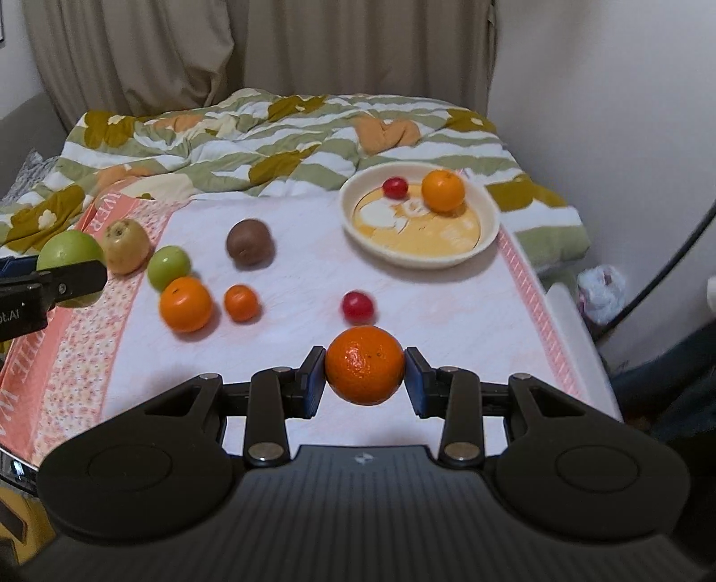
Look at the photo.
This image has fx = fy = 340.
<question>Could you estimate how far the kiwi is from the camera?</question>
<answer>347 millimeters</answer>
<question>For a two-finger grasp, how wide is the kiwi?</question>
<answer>53 millimeters</answer>
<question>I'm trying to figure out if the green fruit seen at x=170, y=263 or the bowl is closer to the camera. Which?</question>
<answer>the green fruit</answer>
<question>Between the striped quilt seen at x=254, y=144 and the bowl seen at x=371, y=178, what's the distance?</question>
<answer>669 millimeters</answer>
